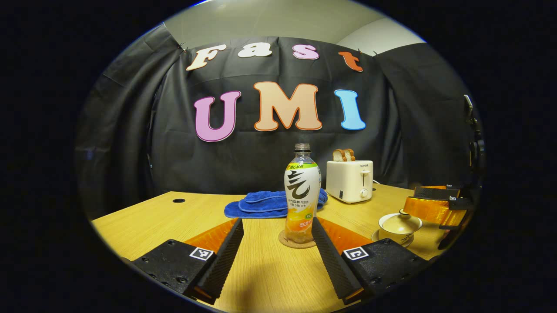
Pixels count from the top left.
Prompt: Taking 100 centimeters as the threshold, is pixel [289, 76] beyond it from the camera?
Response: No

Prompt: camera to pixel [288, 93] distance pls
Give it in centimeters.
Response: 60 centimeters

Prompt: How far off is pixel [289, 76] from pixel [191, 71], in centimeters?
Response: 58 centimeters

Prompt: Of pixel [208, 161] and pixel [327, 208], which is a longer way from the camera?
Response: Pixel [208, 161]

